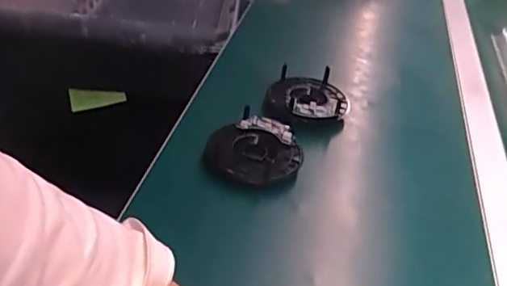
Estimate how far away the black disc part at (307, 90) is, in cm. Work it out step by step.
Edge pixels: (264, 102), (350, 103)
Real size: about 10.6 cm
Apparent size = sqrt((350 - 264)^2 + (103 - 102)^2) = 86 px
Focal length: about 520 px
Distance = focal length * real size / apparent size = 520 * 10.6 / 86 = 64.1 cm
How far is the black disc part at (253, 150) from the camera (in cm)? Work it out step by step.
Edge pixels: (213, 132), (296, 174)
Real size: about 9.8 cm
Apparent size = sqrt((296 - 213)^2 + (174 - 132)^2) = 93 px
Distance = focal length * real size / apparent size = 520 * 9.8 / 93 = 54.8 cm
